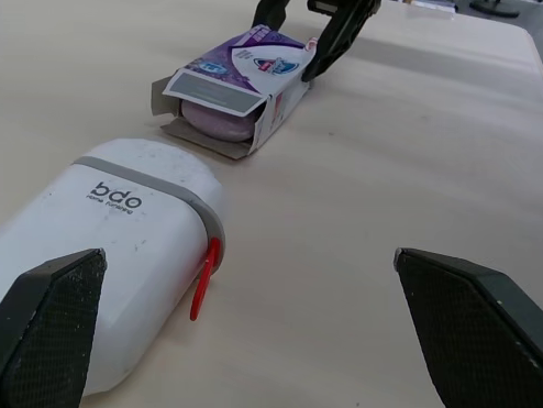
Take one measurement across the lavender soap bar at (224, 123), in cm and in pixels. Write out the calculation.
Physical span ≈ 4.3 cm
Opposite edges: (182, 117), (254, 128)
Apparent span = √((254 − 182)² + (128 − 117)²) = 73 px
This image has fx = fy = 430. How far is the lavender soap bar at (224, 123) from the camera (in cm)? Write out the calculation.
Depth = focal length × physical span ÷ apparent span = 430 × 4.3 ÷ 73 = 25.3 cm
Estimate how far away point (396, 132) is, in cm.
29.7
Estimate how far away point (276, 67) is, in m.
0.268
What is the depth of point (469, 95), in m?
0.364
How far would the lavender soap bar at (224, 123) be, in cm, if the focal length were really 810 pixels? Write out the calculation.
Depth = focal length × physical span ÷ apparent span = 810 × 4.3 ÷ 73 = 47.7 cm
